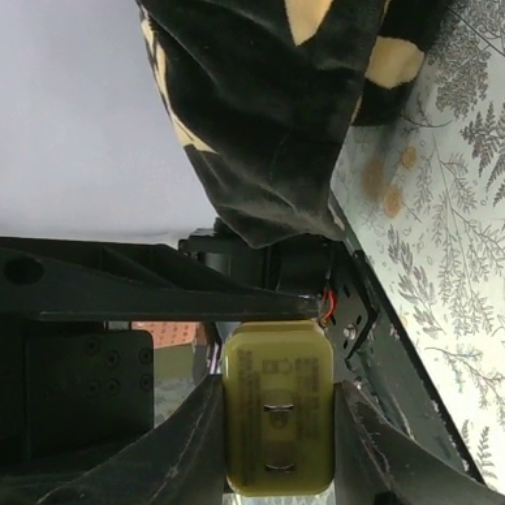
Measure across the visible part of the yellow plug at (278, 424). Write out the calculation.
True size ≈ 4.1 cm
Endpoints: (277, 323), (279, 495)
Apparent size = √((279 - 277)² + (495 - 323)²) = 172 px
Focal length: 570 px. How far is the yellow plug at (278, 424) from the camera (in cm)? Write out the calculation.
Depth = focal length · true size / apparent size = 570 · 4.1 / 172 = 13.6 cm
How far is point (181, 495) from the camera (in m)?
0.069
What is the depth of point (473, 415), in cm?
39.4
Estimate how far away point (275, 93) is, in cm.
39.4
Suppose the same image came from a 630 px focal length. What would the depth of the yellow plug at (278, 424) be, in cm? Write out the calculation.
Depth = focal length · true size / apparent size = 630 · 4.1 / 172 = 15.0 cm
